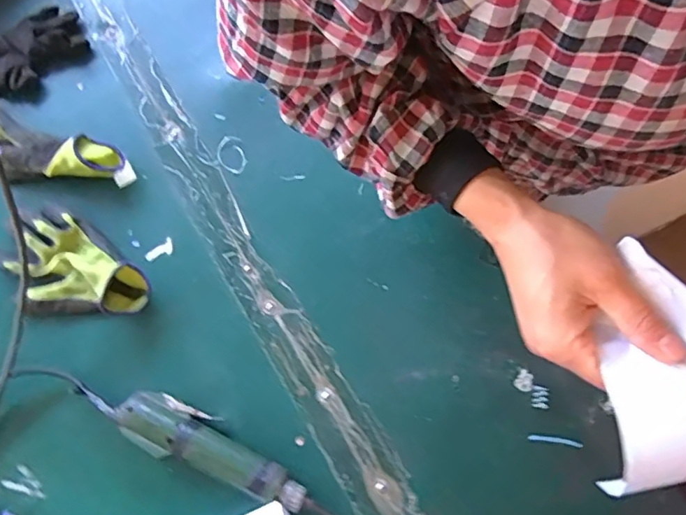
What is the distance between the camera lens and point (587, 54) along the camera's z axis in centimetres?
22.0

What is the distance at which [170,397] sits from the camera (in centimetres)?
59.8

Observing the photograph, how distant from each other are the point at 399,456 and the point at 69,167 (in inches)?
19.67

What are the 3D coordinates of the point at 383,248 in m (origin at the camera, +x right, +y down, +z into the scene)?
(0.048, -0.012, 0.645)

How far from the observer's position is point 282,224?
0.657 metres

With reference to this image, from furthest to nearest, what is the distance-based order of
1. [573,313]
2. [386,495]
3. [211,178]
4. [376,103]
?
[211,178] > [386,495] > [376,103] > [573,313]

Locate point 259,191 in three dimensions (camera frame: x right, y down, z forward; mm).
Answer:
(-101, -81, 662)

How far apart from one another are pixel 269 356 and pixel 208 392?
7.5 cm

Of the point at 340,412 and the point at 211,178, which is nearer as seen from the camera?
the point at 340,412

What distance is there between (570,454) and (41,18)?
0.832 metres

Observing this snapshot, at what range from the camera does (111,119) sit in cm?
68.7

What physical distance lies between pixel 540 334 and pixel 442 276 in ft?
1.055

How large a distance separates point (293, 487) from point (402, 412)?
0.137 meters

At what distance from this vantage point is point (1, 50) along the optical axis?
709mm

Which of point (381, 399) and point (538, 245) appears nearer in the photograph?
point (538, 245)

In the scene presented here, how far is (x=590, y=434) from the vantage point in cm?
59.5

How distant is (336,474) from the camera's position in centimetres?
59.4

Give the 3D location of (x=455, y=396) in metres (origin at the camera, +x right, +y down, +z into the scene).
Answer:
(0.124, 0.152, 0.610)

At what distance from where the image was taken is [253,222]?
65.6 cm

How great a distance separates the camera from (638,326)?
29.9 cm

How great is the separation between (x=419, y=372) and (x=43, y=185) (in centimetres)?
49.5

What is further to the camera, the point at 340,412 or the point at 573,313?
the point at 340,412

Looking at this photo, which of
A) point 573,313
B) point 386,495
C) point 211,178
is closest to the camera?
point 573,313
